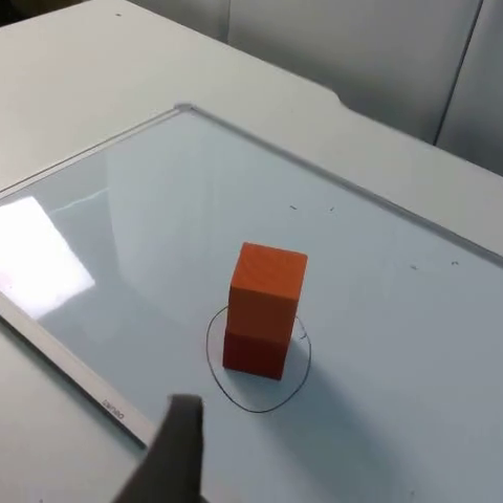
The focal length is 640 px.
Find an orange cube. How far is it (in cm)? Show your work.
Position in the image: (267, 288)
Edge pixels: (228, 304), (295, 317)
Size in pixels = √((295 - 228)² + (317 - 304)²) = 68 px
Physical size ≈ 4.8 cm
Depth = focal length × physical size / size in pixels = 640 × 4.8 / 68 = 45.2 cm
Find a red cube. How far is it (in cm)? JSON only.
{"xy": [255, 351], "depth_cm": 49.4}
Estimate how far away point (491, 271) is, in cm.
62.2
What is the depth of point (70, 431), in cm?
48.1
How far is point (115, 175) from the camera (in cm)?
72.2
